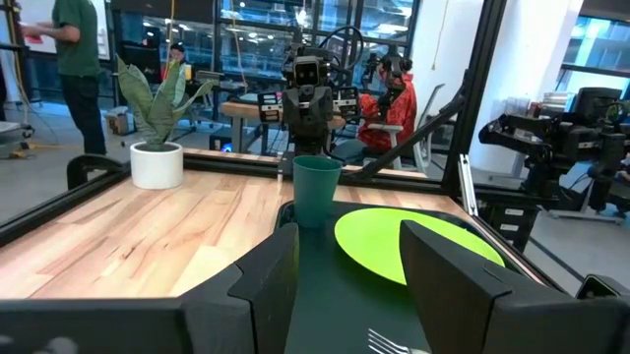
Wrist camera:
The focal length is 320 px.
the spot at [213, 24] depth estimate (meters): 3.969
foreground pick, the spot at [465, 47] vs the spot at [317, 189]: spot at [317, 189]
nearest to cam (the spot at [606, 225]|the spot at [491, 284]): spot at [491, 284]
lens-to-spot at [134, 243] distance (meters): 0.438
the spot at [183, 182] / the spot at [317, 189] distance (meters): 0.324
